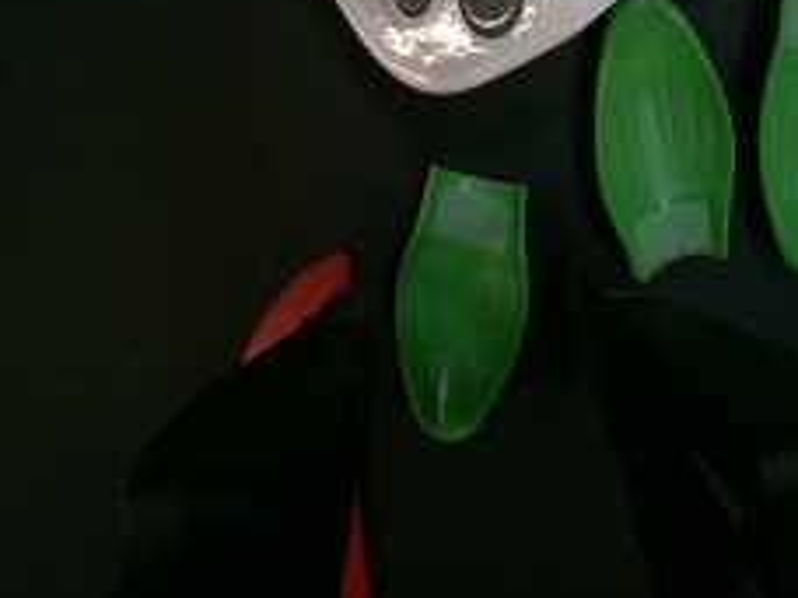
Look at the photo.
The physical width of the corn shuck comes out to 3 centimetres.
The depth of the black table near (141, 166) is 14 centimetres.
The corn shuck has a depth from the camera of 13 centimetres.
